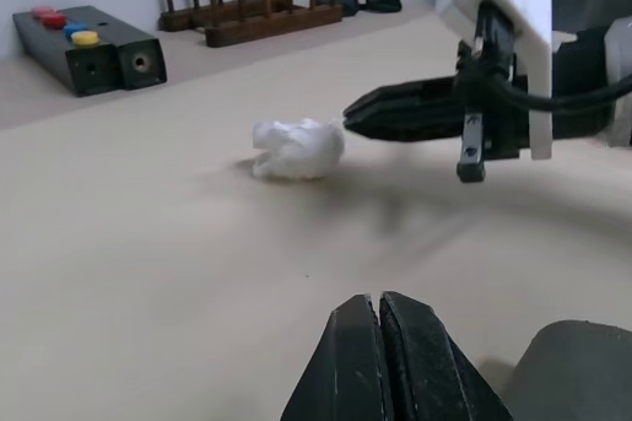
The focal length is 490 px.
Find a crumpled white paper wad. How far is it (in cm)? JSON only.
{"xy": [295, 149], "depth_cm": 29.2}
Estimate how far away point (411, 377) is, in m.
0.068
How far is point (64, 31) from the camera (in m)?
0.435
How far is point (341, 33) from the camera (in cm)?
61.5
